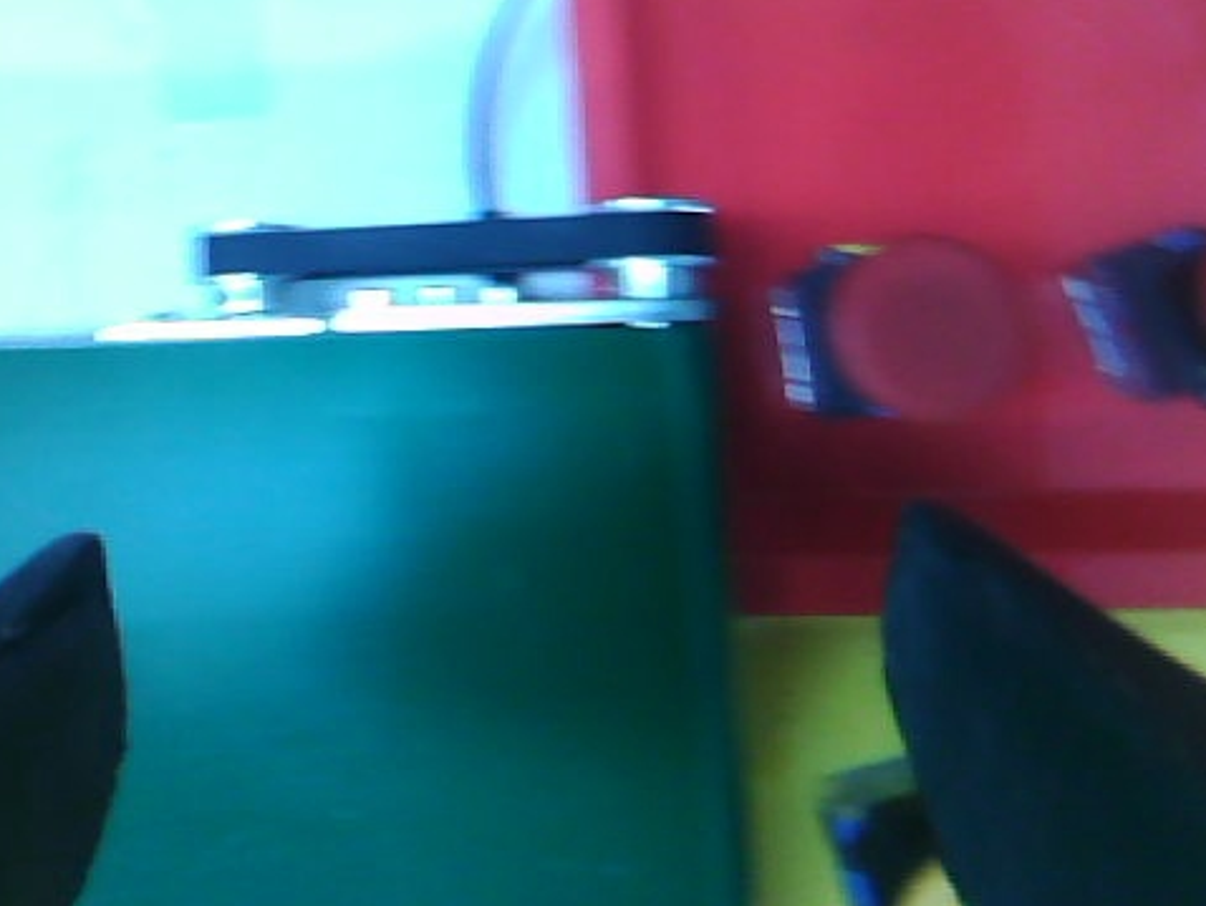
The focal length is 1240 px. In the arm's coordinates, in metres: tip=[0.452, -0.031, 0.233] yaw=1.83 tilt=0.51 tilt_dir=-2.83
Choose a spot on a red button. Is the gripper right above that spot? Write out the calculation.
Red button: pixel (927, 316)
Spot straight below the gripper: (540, 535)
Error right in the image ~ 0.078 m
Error up in the image ~ 0.042 m
Image right, in the arm's axes = (cos(yaw), sin(yaw)) = (cos(1.83), sin(1.83)) = (-0.256, 0.967)
Image up, in the arm's axes = (-sin(yaw), cos(yaw)) = (-0.967, -0.256)
Move = error right * image right + error up * image up = 0.078 * (-0.256, 0.967) + 0.042 * (-0.967, -0.256) = (-0.061, 0.065) m
Target = tip + move = (0.452, -0.031) + (-0.061, 0.065) = (0.391, 0.034) m
Distance to move = sqrt((-0.061)**2 + 0.065**2) = 0.089 m
Lined up (within 0.02 m)? 0.089 >= 0.02, so no
